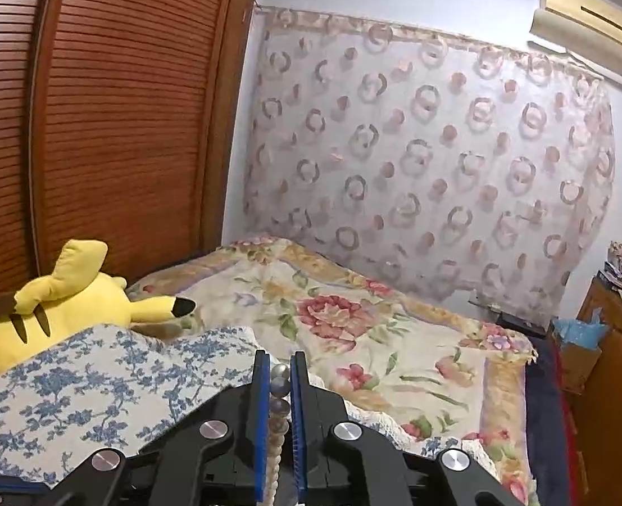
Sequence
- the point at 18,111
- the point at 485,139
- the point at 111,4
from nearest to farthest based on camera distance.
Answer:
the point at 18,111 → the point at 111,4 → the point at 485,139

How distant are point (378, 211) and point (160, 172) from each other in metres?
1.317

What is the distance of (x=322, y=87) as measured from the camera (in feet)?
6.441

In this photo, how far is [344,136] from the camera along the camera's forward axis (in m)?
2.003

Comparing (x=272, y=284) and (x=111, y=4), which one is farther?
(x=272, y=284)

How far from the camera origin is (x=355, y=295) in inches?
52.17

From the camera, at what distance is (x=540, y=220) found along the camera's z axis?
1.653 meters

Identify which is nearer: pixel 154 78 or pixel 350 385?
pixel 350 385

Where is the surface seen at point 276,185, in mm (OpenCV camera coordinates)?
(-222, -449, 2257)

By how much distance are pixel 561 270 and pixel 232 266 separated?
5.927 ft

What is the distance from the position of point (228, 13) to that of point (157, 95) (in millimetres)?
468

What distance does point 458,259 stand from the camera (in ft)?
6.333

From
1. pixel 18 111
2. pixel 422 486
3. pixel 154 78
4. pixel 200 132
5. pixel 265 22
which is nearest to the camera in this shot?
pixel 422 486

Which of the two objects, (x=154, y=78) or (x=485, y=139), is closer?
(x=154, y=78)

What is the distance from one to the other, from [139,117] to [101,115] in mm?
154

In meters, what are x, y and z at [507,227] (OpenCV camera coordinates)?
(1.132, -0.159, 1.760)

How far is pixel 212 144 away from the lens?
1.294m

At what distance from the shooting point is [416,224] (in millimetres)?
1977

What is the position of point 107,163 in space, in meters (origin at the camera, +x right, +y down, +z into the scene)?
(-0.596, -0.278, 0.879)

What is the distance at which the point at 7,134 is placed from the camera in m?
0.568

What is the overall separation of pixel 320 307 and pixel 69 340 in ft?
2.899

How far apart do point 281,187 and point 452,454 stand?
7.372 feet

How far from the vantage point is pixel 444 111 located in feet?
5.732
